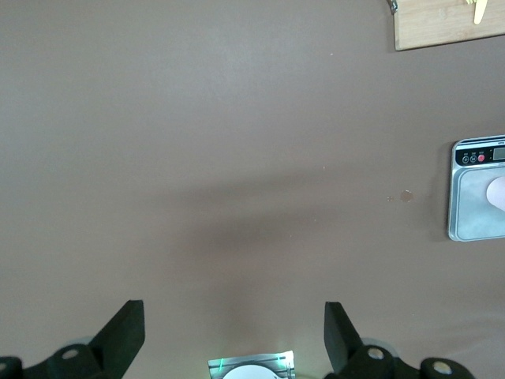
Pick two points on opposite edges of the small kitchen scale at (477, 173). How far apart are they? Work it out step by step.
Actual span ≈ 19.5 cm
Edge pixels: (476, 138), (476, 239)
Span in the image = 239 - 138 = 101 px
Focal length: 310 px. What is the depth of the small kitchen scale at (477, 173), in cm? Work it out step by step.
Distance from the camera = focal length * actual span / span in the image = 310 * 19.5 / 101 = 59.9 cm
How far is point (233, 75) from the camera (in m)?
0.540
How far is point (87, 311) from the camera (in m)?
0.656
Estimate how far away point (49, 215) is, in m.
0.600
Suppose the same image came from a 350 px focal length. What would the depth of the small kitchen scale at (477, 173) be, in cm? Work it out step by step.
Distance from the camera = focal length * actual span / span in the image = 350 * 19.5 / 101 = 67.6 cm
